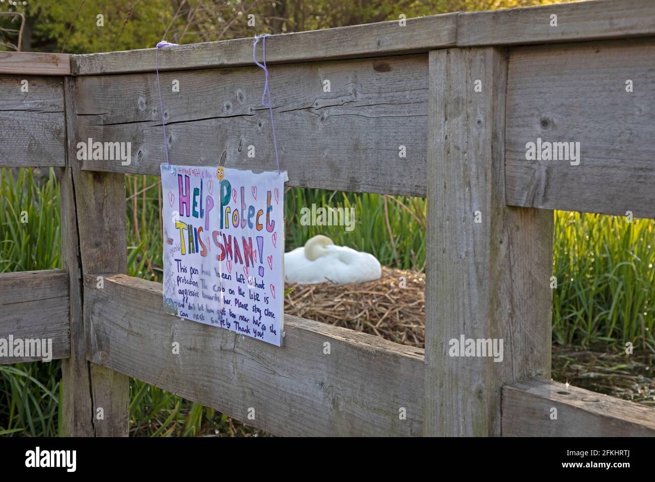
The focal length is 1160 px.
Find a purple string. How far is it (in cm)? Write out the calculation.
Position in the image: (266, 88)
Edge pixels: (257, 36), (278, 175)
Size in pixels = sqrt((278 - 257)^2 + (175 - 36)^2) = 141 px
Actual size ≈ 34.0 cm
Depth = focal length * actual size / size in pixels = 1160 * 34.0 / 141 = 279.7 cm
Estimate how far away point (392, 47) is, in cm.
246.5
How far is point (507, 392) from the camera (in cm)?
239.2
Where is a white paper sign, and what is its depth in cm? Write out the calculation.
Position in the image: (225, 248)
Edge pixels: (208, 168), (244, 334)
Size in pixels = sqrt((244 - 208)^2 + (334 - 168)^2) = 170 px
Actual size ≈ 43.2 cm
Depth = focal length * actual size / size in pixels = 1160 * 43.2 / 170 = 294.8 cm
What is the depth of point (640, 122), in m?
2.15
